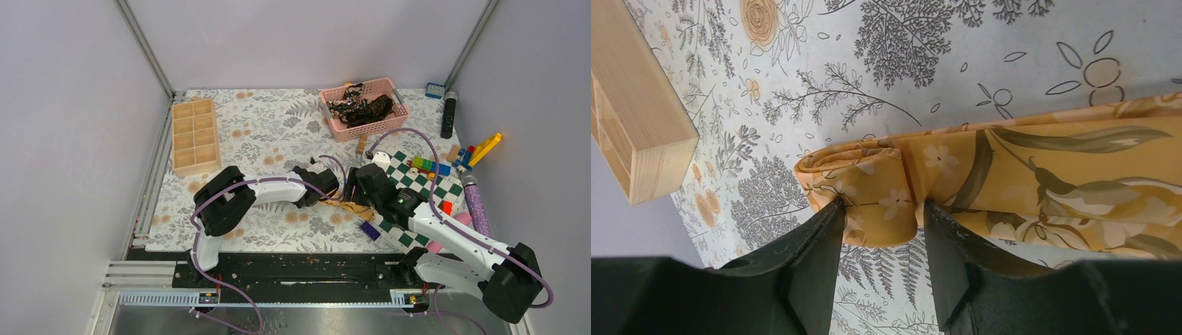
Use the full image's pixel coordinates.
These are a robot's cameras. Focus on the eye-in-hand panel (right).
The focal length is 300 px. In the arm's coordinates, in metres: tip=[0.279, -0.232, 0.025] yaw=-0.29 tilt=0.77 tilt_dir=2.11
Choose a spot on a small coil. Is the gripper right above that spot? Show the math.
Small coil: at (870, 185)
Going straight down, the gripper lands at: (883, 208)
Offset right in the image ~ -0.001 m
Offset up in the image ~ 0.015 m
Image right, in the arm's axes = (cos(yaw), sin(yaw)) = (cos(-0.29), sin(-0.29)) = (0.958, -0.286)
Image up, in the arm's axes = (-sin(yaw), cos(yaw)) = (0.286, 0.958)
Move = offset right * image right + offset up * image up = -0.001 * (0.958, -0.286) + 0.015 * (0.286, 0.958) = (0.003, 0.015) m
Goal = tip + move = (0.279, -0.232) + (0.003, 0.015) = (0.282, -0.217) m
Length of the move = sqrt(0.003**2 + 0.015**2) = 0.015 m
Lined up (within 0.02 m)? 0.015 < 0.02, so yes
